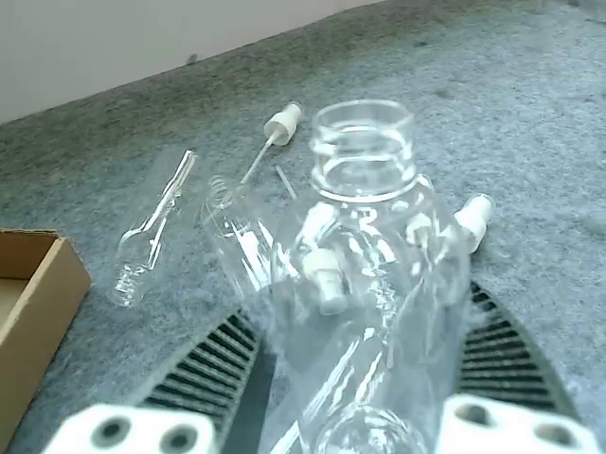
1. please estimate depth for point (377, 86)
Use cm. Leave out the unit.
41.7
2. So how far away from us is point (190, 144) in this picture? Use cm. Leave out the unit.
36.1
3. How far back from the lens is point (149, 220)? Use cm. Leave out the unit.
29.9
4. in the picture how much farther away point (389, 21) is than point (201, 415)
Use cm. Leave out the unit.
43.7
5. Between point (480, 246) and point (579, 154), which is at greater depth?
point (579, 154)
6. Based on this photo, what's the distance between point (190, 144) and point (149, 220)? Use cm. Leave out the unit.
9.1
